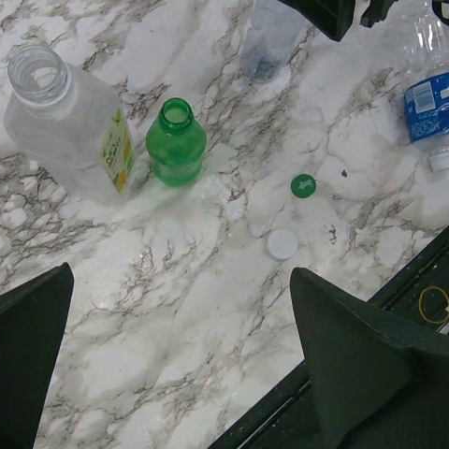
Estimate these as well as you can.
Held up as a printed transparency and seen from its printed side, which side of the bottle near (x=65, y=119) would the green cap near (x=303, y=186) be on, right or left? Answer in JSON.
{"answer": "right"}

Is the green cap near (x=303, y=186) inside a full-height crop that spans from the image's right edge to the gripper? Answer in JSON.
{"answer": "yes"}

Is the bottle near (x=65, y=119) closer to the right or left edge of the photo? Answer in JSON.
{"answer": "left"}

